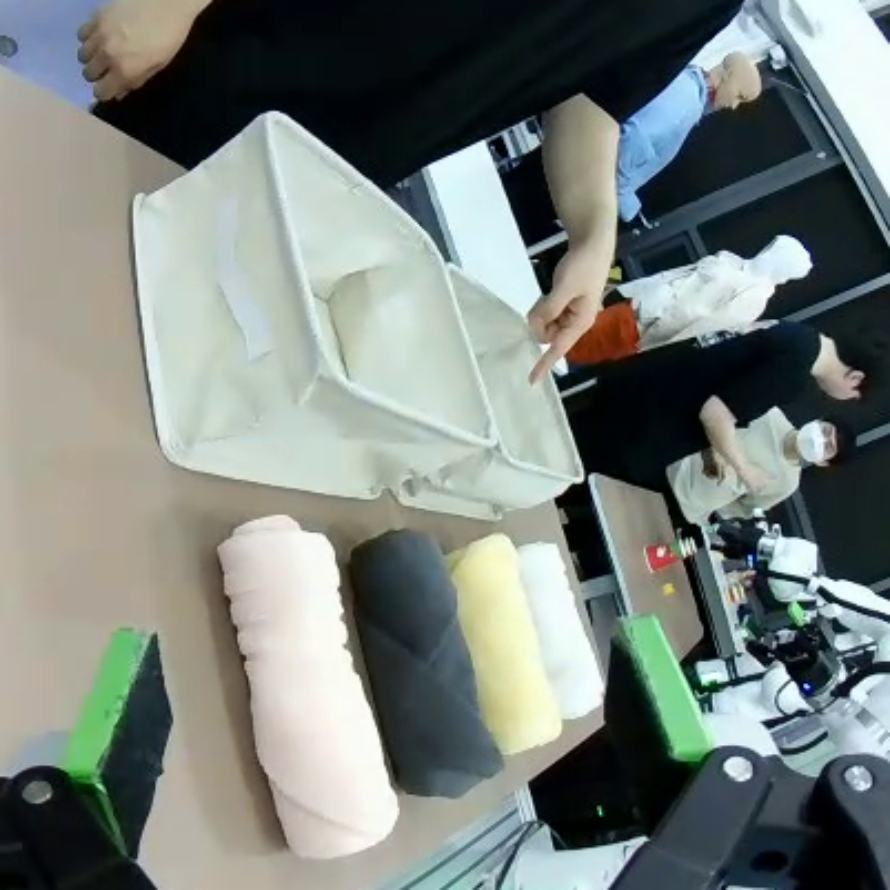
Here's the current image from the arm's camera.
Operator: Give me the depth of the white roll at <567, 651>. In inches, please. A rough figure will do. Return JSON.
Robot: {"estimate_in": 33}
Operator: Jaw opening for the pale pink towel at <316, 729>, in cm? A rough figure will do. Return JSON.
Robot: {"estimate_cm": 7}
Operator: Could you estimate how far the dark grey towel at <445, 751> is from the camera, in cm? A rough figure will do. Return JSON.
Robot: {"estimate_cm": 56}
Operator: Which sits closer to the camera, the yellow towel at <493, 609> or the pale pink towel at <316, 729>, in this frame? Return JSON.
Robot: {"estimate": "pale pink towel"}
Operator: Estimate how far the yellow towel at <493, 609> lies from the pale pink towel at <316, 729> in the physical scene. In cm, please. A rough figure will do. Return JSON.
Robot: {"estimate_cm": 33}
